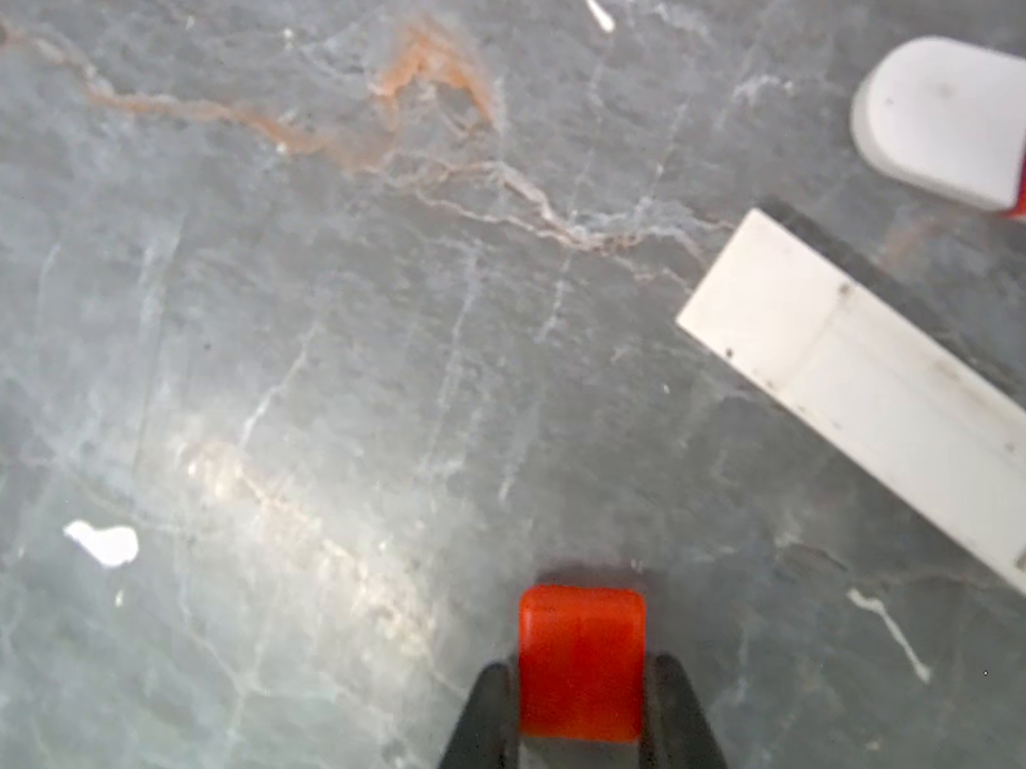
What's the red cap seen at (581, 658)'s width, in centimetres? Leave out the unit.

1.7

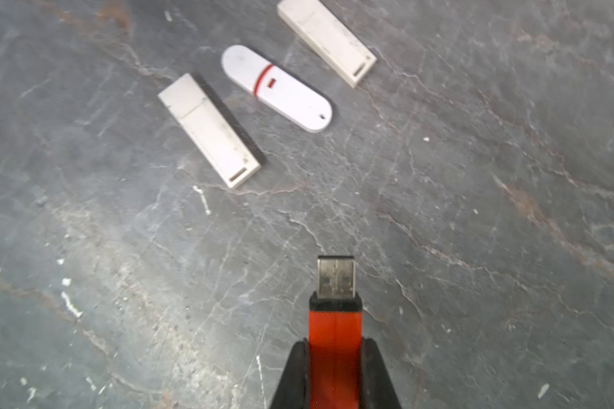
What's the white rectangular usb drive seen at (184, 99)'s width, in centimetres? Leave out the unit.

1.8

